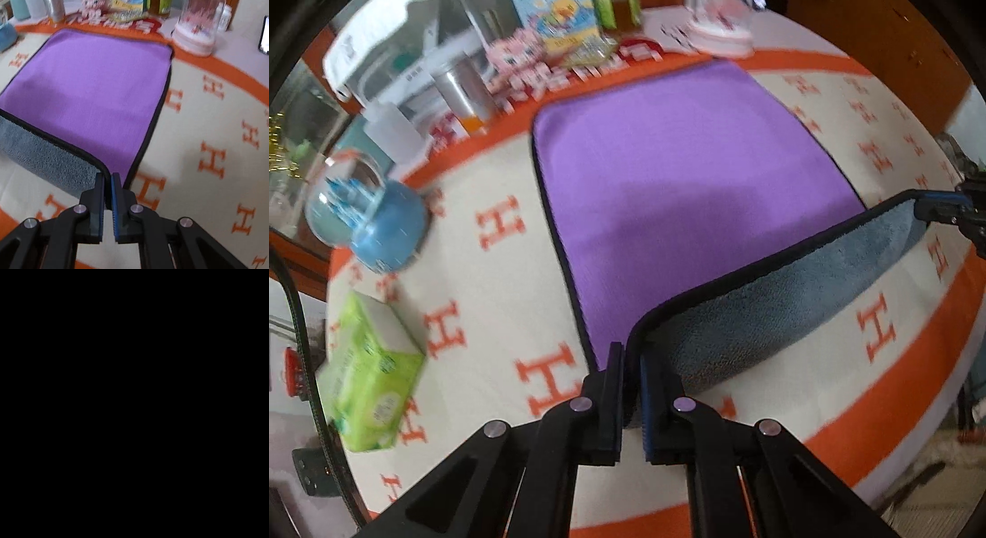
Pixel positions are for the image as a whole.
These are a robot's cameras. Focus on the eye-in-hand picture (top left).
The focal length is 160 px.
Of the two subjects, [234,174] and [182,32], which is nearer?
[234,174]

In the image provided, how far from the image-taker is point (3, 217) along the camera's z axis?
0.15 meters

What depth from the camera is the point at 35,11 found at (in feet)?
1.17

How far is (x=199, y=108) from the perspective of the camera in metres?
0.25

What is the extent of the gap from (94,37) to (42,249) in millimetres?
376

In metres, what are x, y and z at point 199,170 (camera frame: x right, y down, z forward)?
(0.092, 0.049, 0.208)

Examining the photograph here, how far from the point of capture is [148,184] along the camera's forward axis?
0.19m

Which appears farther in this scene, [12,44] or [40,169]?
[12,44]

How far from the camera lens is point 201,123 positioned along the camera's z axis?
0.24 metres

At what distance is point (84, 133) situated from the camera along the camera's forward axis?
21.0 cm

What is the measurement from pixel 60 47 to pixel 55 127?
0.676 feet

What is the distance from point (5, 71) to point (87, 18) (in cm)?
28.3

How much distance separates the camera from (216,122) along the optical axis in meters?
0.24

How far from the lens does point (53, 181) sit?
0.494 ft

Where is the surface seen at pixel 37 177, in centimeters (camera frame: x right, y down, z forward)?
(-12.8, 5.9, 18.0)

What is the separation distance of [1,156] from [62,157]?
0.14 meters

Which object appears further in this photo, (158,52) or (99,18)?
(99,18)
